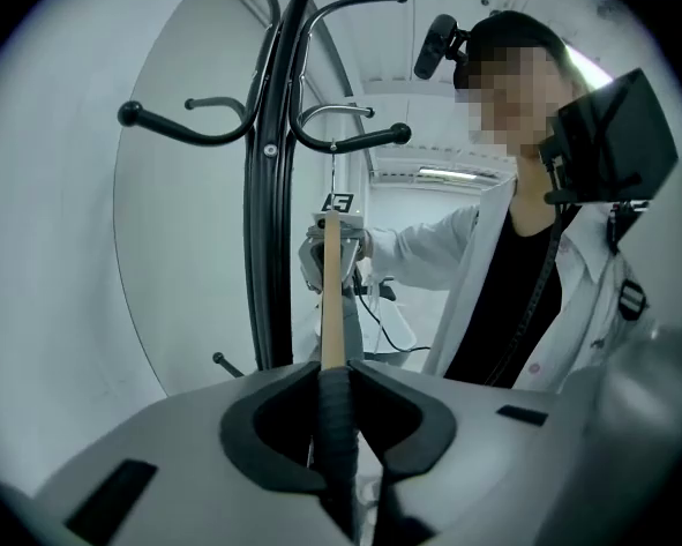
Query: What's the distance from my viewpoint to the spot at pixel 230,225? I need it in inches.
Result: 25.5 inches
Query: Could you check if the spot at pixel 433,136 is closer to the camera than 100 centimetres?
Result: no
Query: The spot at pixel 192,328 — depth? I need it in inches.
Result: 19.8 inches
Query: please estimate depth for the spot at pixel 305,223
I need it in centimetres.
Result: 133.8 centimetres
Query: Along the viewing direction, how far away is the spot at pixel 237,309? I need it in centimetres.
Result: 72.6 centimetres
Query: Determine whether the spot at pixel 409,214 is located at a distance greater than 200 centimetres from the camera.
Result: yes
